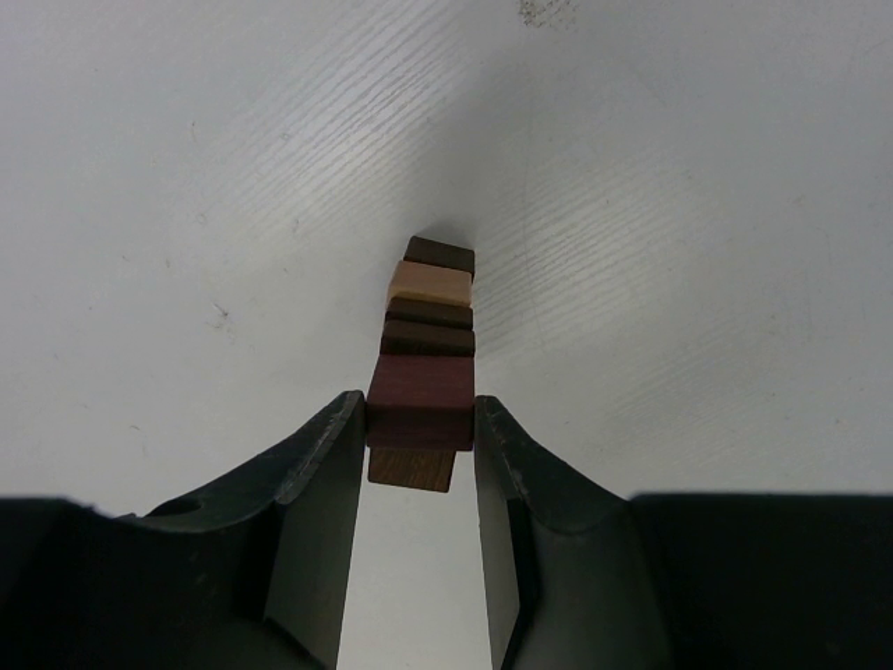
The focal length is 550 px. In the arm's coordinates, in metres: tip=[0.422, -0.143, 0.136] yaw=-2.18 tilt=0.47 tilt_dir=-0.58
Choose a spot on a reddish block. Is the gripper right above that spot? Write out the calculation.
Reddish block: at (420, 404)
Where the gripper would land: (420, 405)
Gap right in the image ≈ 0.000 m
Gap up in the image ≈ 0.001 m
Image right, in the arm's axes = (cos(yaw), sin(yaw)) = (cos(-2.18), sin(-2.18)) = (-0.572, -0.820)
Image up, in the arm's axes = (-sin(yaw), cos(yaw)) = (0.820, -0.572)
Move = gap right * image right + gap up * image up = 0.000 * (-0.572, -0.820) + 0.001 * (0.820, -0.572) = (0.001, -0.001) m
New position = tip + move = (0.422, -0.143) + (0.001, -0.001) = (0.423, -0.144) m
Distance to move = sqrt(0.001^2 + (-0.001)^2) = 0.001 m
Lined up (within 0.02 m)? 0.001 < 0.02, so yes
